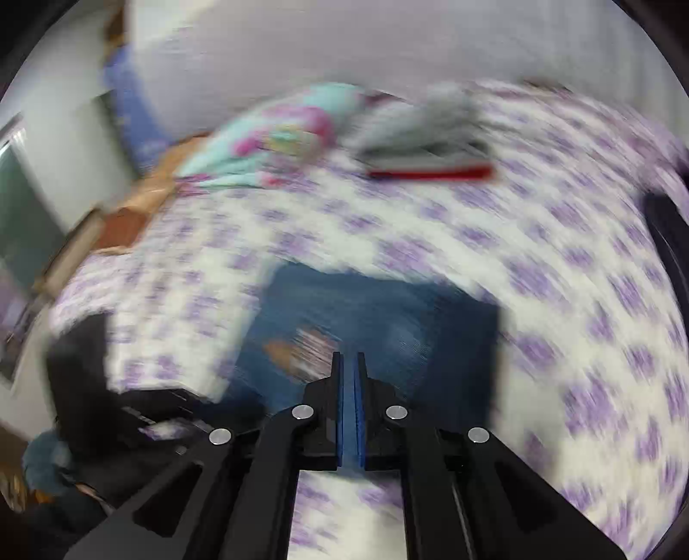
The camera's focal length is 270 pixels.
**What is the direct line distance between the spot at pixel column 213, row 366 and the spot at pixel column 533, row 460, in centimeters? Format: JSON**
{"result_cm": 33.1}

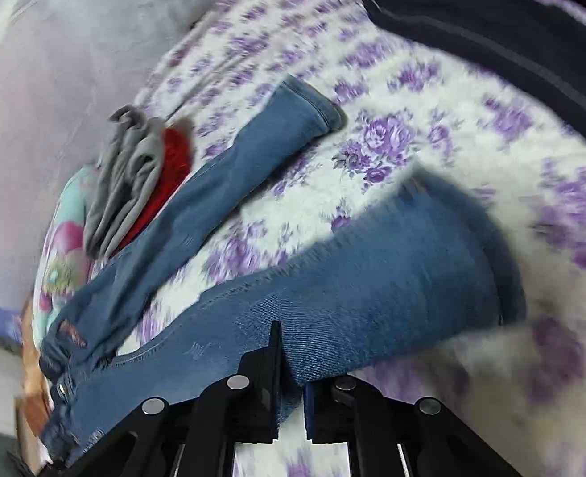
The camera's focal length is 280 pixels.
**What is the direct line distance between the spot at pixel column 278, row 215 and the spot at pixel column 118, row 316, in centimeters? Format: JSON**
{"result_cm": 25.8}

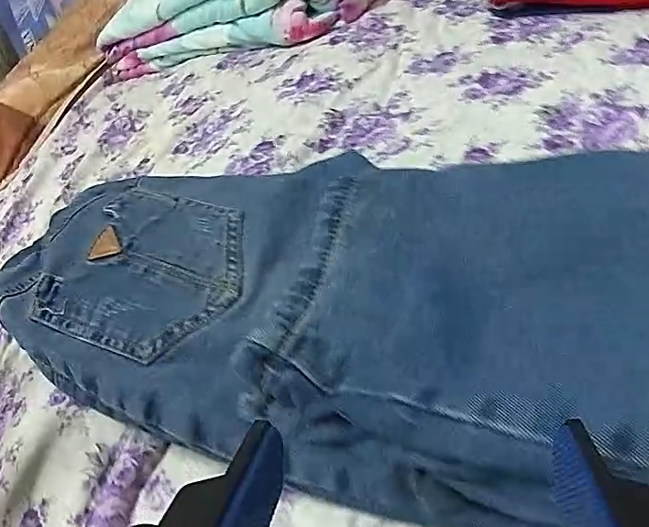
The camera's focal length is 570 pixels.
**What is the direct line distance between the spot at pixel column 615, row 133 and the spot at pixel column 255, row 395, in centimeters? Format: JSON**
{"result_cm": 23.5}

